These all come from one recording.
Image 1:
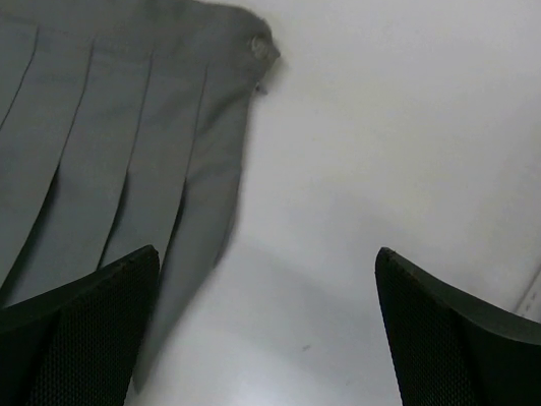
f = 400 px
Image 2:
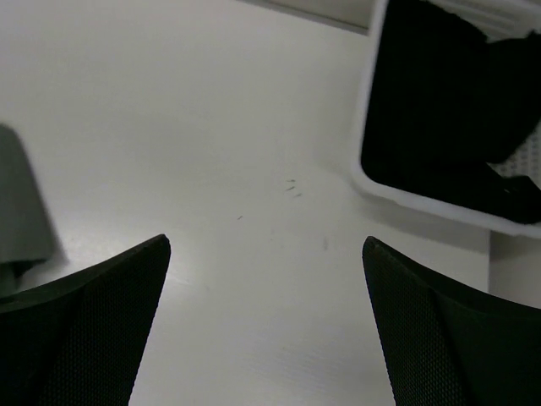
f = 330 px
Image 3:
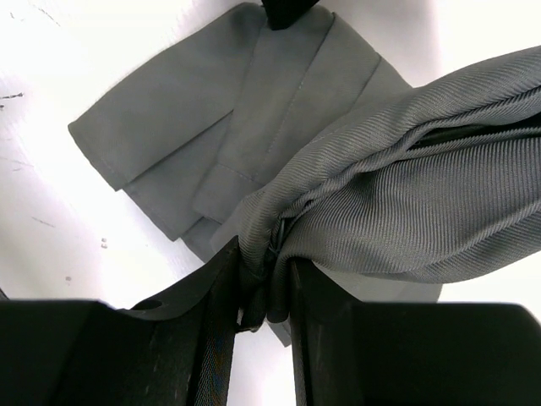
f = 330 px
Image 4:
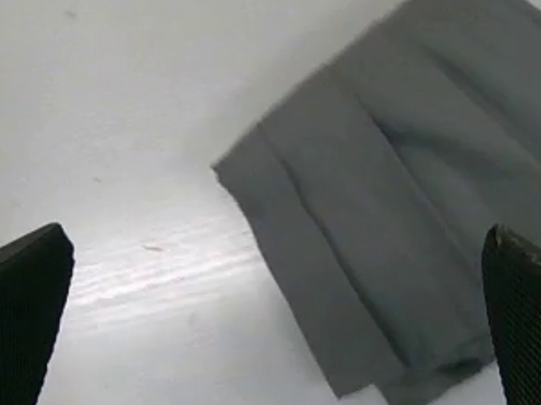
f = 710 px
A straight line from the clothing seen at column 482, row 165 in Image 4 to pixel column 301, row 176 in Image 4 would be 11 centimetres long.
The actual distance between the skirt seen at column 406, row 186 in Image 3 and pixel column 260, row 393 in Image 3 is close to 30 centimetres.
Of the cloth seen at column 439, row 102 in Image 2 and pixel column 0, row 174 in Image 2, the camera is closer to pixel column 0, row 174 in Image 2.
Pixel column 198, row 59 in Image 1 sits 28 centimetres from the camera.
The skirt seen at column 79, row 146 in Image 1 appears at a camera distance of 29 centimetres.
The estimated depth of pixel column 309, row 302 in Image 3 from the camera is 8 centimetres.
